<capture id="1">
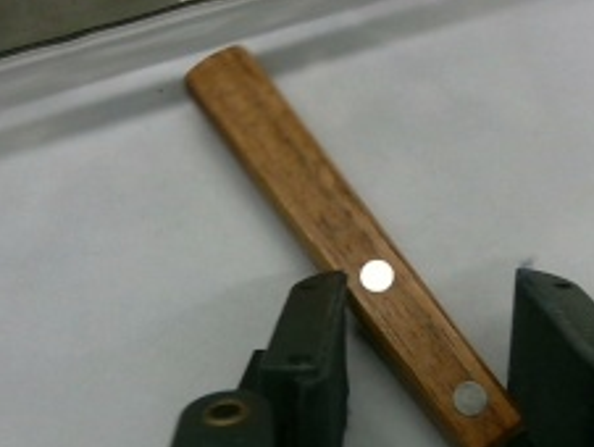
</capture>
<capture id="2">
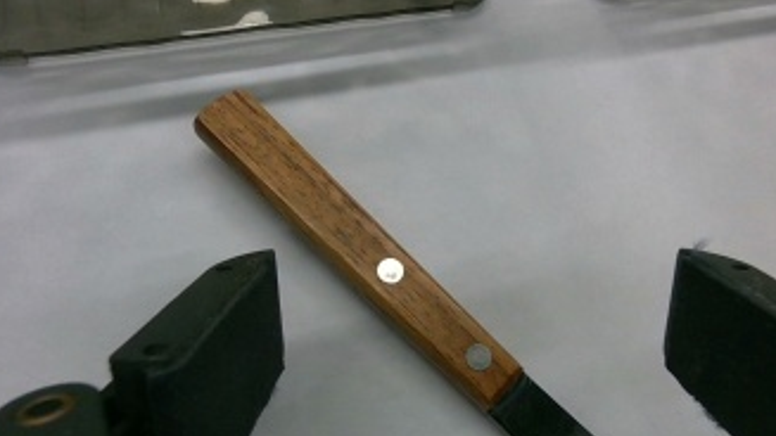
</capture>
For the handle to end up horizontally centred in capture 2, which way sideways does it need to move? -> Right
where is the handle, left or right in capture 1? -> Right
